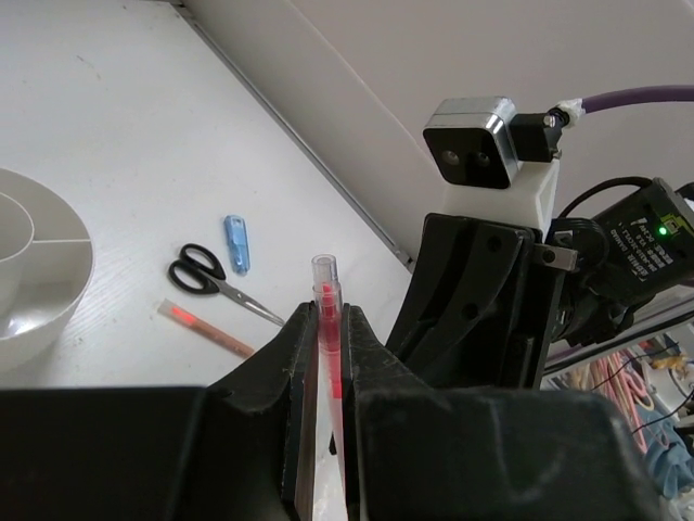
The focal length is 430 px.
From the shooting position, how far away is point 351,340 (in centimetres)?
10.6

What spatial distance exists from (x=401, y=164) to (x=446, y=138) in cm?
59.9

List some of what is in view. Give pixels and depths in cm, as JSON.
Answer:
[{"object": "orange-red pen", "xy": [205, 329], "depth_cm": 46.0}, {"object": "blue highlighter", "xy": [238, 243], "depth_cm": 54.8}]

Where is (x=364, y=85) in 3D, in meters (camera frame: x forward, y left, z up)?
(0.753, -0.026, 0.323)

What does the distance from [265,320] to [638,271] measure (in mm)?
404

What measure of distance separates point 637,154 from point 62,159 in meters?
0.77

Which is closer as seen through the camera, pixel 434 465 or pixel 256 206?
pixel 434 465

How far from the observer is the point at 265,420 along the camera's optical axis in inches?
1.88

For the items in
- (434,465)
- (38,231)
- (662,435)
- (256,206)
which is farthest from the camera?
(662,435)

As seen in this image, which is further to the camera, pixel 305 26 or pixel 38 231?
pixel 305 26

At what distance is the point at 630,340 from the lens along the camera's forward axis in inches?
28.65

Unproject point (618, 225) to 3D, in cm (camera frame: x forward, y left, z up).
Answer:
(22.8, -14.6, 2.2)

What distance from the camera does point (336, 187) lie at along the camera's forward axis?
80.4 cm

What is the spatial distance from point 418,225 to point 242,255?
402mm

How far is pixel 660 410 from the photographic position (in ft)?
3.79

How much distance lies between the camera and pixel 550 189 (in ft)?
0.67

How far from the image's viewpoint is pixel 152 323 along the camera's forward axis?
43.4 centimetres

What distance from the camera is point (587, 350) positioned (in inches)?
29.18
